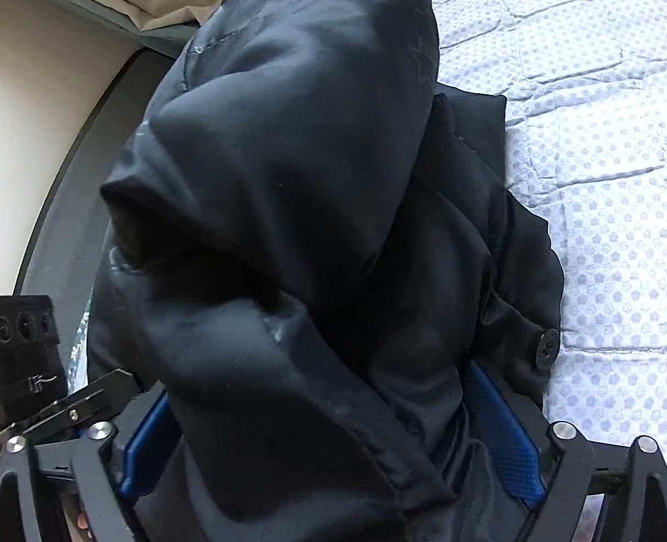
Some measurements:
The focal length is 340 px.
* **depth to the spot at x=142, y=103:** 34.1 in
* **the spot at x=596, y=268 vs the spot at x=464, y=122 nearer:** the spot at x=596, y=268
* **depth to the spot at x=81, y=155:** 29.6 in
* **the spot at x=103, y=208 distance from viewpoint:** 31.4 in
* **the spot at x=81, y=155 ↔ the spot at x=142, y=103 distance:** 10.2 in
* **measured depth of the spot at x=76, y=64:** 27.7 in
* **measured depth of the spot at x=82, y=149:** 29.6 in
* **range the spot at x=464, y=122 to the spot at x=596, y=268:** 3.4 in
